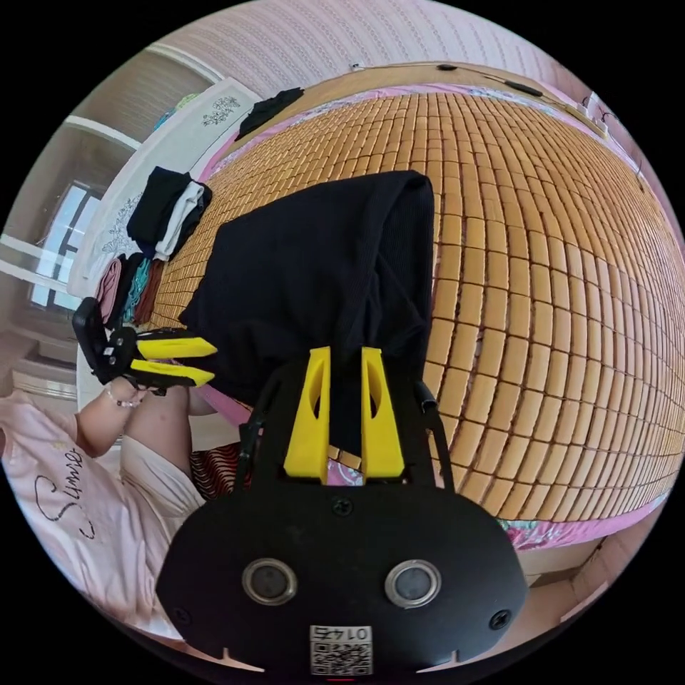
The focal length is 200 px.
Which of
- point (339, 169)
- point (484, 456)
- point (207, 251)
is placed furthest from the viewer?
point (207, 251)

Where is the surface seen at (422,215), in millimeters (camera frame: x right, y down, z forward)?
(107, -185, 227)

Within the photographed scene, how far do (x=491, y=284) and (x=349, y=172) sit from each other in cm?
39.1

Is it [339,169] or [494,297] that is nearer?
[494,297]

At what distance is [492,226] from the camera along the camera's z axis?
0.683 ft

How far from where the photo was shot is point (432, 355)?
0.229m

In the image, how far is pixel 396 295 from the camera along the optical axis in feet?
0.773

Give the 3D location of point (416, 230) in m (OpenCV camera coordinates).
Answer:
(0.098, -0.162, 0.233)

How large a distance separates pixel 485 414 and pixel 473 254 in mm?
206

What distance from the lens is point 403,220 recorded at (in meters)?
0.238

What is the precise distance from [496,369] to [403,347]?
0.118 m

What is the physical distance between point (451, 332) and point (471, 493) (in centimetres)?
20.5

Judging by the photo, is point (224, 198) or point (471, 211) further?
point (224, 198)

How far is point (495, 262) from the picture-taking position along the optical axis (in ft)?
0.673

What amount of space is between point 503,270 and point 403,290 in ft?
0.467

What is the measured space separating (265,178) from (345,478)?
859 millimetres

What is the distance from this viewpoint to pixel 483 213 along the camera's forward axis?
21.6cm

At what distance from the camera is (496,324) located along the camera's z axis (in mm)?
199

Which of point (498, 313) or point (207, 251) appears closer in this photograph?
point (498, 313)

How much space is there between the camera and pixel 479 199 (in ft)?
0.721

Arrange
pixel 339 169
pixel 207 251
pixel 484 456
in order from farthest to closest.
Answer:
pixel 207 251 → pixel 339 169 → pixel 484 456

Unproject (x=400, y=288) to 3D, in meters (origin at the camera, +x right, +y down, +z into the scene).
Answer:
(0.070, -0.076, 0.235)

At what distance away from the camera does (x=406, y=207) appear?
0.232 metres
